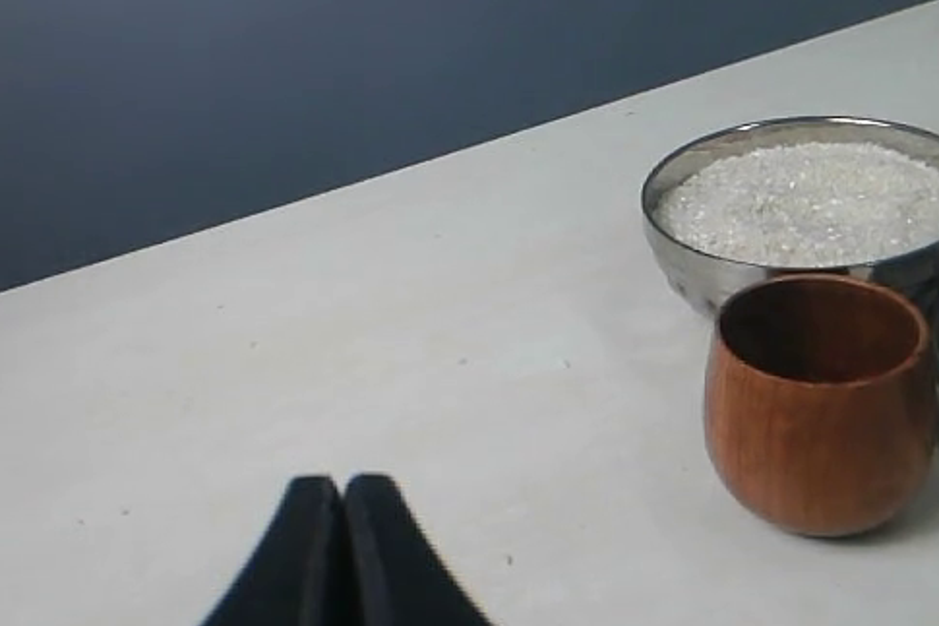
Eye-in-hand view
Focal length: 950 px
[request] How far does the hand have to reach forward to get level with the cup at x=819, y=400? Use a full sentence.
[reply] The cup at x=819, y=400 lies ahead of the gripper tips, along the gripper axis, by 6.9 in.
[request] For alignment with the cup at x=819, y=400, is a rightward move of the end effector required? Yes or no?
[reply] Yes.
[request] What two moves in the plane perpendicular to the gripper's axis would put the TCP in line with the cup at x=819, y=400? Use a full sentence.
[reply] The sideways and vertical offset from the gripper's axis to the cup at x=819, y=400 is 6.1 in to the right and 2.6 in down.
